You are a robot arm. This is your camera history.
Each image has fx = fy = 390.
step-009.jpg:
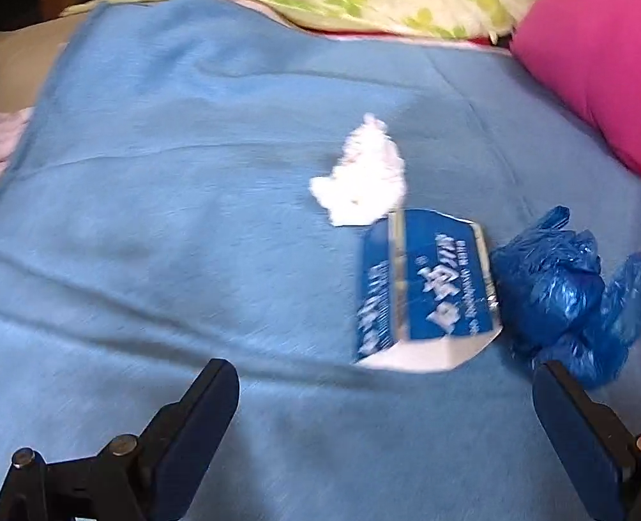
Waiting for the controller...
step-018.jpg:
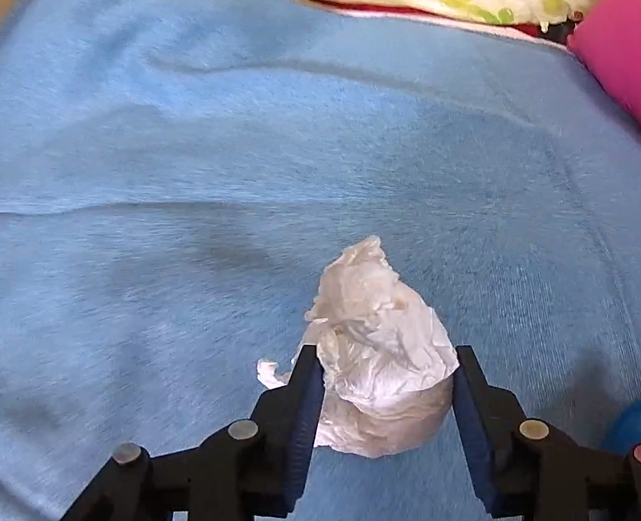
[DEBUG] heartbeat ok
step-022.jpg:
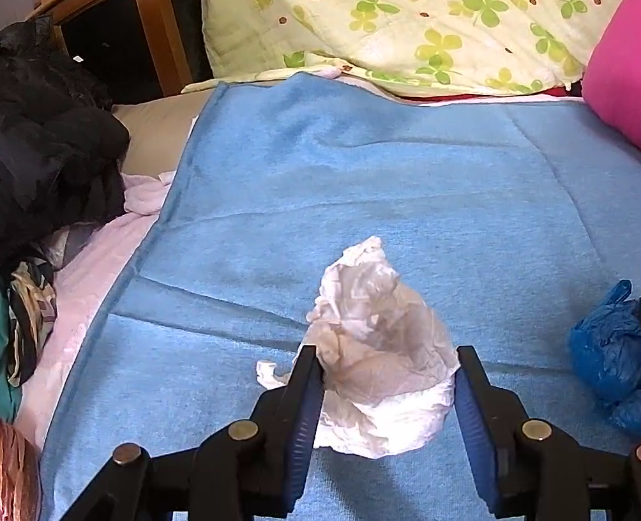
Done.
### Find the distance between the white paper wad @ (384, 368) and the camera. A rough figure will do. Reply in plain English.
By my estimate, the white paper wad @ (384, 368) is 12 cm from the camera.

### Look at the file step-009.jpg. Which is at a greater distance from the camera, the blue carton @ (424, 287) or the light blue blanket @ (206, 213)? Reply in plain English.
Of the pair the blue carton @ (424, 287) and the light blue blanket @ (206, 213), the one farther out is the light blue blanket.

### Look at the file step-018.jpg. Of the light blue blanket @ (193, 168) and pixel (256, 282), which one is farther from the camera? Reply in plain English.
Between pixel (256, 282) and the light blue blanket @ (193, 168), the more distant from the lens is the light blue blanket @ (193, 168).

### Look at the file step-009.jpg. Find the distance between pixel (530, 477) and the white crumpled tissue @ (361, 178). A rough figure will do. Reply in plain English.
A straight line from pixel (530, 477) to the white crumpled tissue @ (361, 178) would be 21 cm long.

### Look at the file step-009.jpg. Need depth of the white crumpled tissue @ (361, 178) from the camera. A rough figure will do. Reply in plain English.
The camera's distance to the white crumpled tissue @ (361, 178) comes out to 25 cm.

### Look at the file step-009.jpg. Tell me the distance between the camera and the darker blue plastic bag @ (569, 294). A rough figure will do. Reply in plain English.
The darker blue plastic bag @ (569, 294) is at a depth of 16 cm.

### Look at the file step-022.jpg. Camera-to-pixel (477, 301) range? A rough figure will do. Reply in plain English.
The camera depth at pixel (477, 301) is 30 cm.

